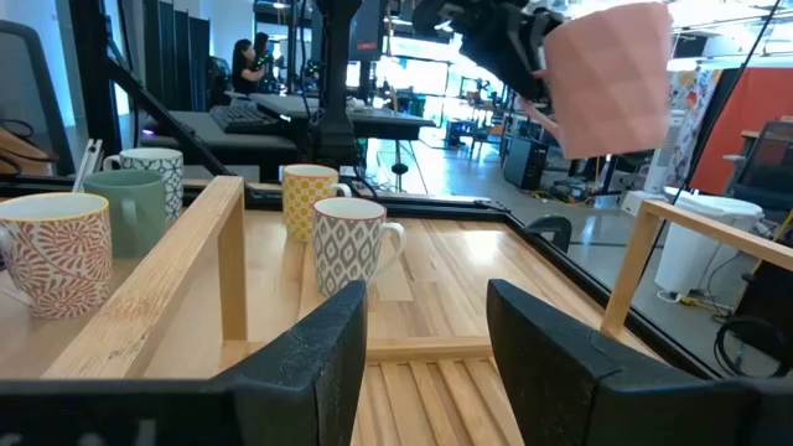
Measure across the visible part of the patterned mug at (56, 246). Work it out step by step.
Physical size ≈ 12.2 cm
Endpoints: (56, 193), (56, 317)
Size in pixels = 317 − 193 = 124 px
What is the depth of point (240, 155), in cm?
98.7
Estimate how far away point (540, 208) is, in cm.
410.1
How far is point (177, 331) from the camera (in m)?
0.39
